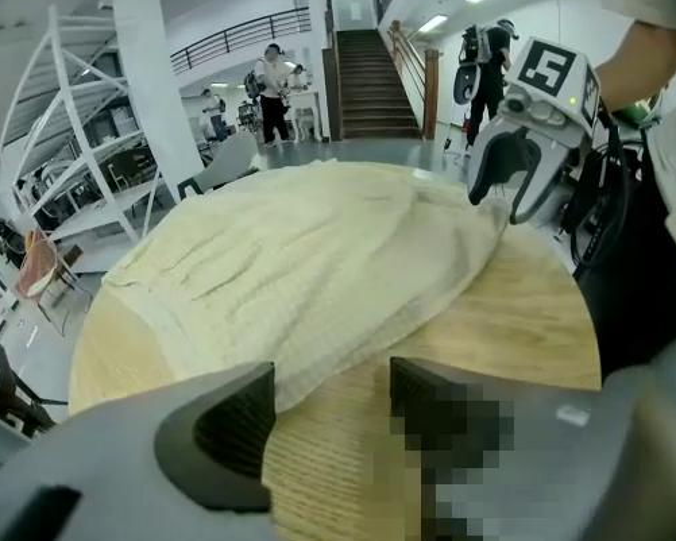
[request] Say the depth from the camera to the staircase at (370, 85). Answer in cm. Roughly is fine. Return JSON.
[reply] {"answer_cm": 287}
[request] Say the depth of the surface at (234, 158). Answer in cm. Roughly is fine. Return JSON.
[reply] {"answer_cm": 97}
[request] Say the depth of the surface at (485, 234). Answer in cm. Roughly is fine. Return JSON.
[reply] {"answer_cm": 19}
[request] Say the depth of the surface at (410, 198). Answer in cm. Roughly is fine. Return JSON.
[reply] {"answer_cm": 25}
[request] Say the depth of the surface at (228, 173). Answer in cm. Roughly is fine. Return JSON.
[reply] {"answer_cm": 101}
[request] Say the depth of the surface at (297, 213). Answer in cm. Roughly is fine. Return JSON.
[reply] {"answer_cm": 23}
